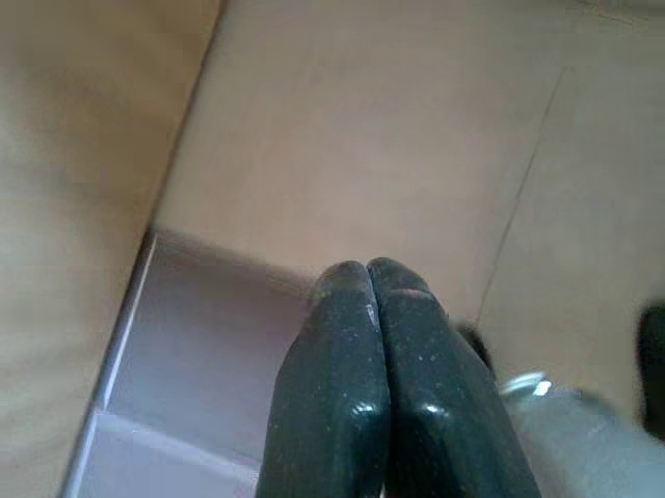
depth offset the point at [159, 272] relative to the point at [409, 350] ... 0.63 m.
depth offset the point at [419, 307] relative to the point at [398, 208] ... -0.58 m.
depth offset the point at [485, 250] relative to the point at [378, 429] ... 0.58 m.
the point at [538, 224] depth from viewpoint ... 0.63 m.
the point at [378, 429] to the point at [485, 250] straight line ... 0.62 m.
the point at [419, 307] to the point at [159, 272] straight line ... 0.70 m.
